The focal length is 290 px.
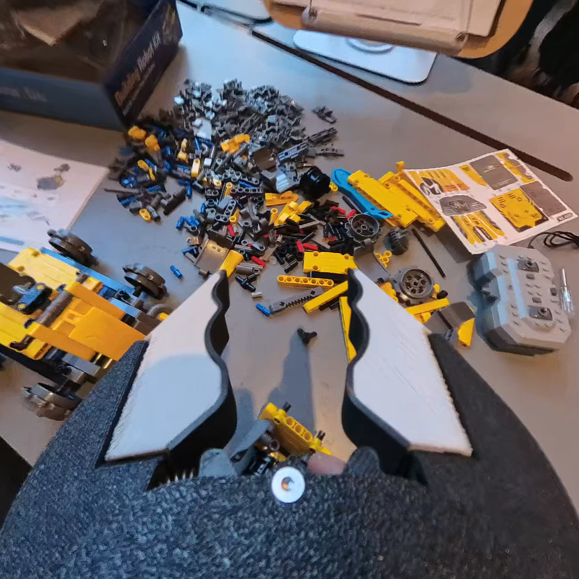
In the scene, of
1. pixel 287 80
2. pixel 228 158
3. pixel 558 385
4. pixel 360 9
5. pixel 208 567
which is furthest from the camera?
pixel 287 80

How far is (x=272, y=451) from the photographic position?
0.194 meters

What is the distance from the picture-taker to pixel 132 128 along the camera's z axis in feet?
1.197

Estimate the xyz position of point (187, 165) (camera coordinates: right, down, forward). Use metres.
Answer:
(-0.121, -0.147, 0.350)

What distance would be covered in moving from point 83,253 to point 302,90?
37.3 cm

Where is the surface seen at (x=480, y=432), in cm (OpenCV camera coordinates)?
(4.3, 3.2, 6.3)

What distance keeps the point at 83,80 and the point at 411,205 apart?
382mm

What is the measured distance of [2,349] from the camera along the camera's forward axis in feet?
0.718

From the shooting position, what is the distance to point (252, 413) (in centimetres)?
23.2

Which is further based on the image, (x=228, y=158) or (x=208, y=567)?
(x=228, y=158)

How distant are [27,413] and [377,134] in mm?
482

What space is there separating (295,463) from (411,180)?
0.315 meters

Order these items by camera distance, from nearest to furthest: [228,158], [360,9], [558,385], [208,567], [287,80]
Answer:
[208,567] < [558,385] < [228,158] < [360,9] < [287,80]

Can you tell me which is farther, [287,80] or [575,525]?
[287,80]

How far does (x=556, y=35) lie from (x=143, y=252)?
7.367 feet

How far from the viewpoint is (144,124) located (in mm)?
373

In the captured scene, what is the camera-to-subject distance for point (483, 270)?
28.4 centimetres

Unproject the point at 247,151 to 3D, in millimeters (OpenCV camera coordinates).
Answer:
(-51, -166, 357)

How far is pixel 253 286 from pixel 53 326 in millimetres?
156

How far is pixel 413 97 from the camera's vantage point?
44.4cm

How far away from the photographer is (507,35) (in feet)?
1.262

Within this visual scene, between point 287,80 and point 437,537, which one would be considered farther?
point 287,80

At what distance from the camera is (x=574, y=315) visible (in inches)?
11.43
